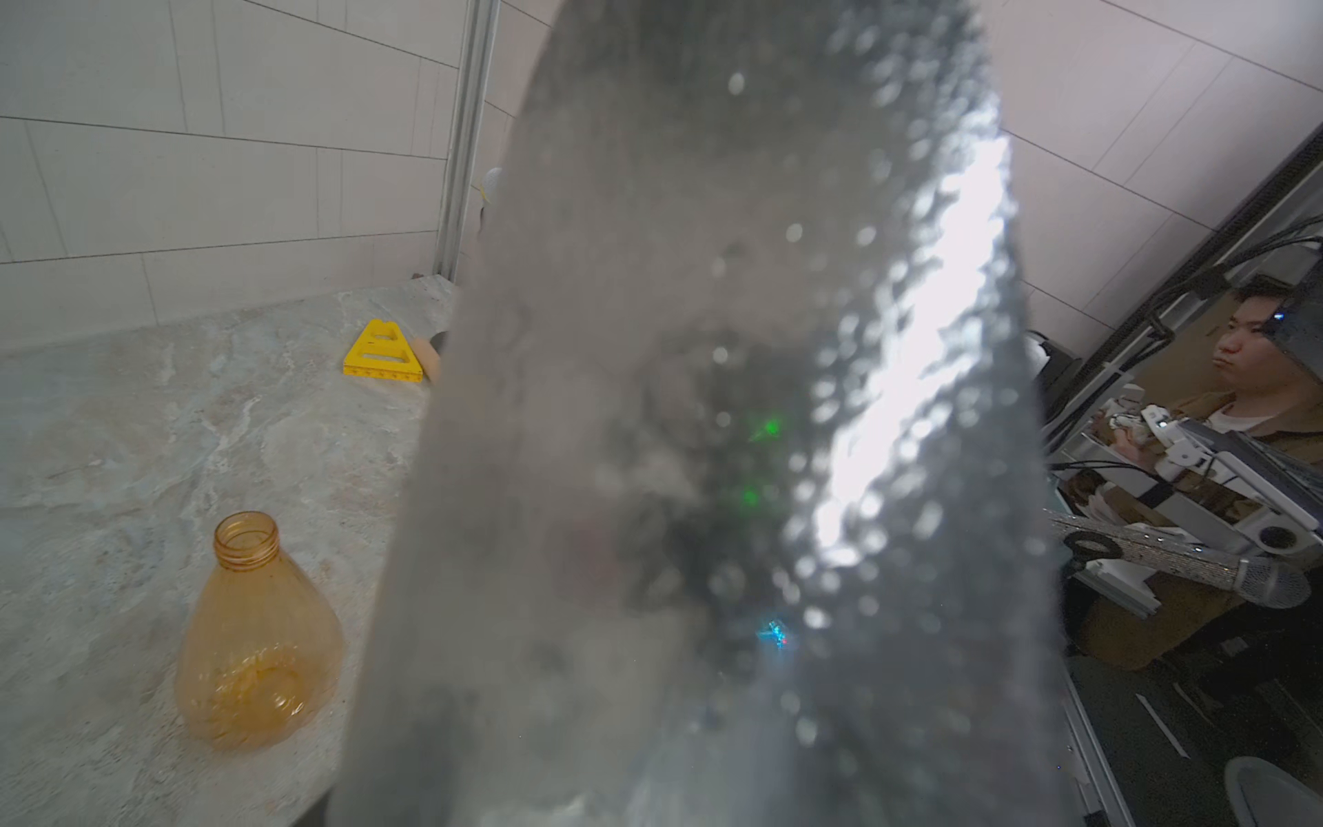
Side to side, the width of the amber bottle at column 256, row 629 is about 11 centimeters.
